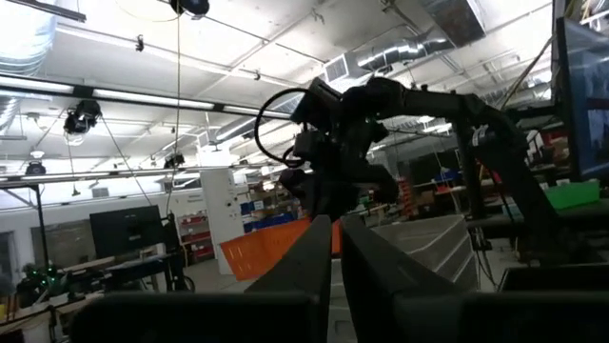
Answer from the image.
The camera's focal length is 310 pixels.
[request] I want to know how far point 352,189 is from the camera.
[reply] About 420 millimetres.
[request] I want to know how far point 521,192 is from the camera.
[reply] About 556 millimetres.
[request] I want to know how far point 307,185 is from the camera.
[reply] About 462 millimetres.
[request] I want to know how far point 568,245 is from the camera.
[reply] About 563 millimetres.
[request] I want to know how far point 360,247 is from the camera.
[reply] About 78 millimetres.
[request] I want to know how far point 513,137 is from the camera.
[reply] About 539 millimetres.
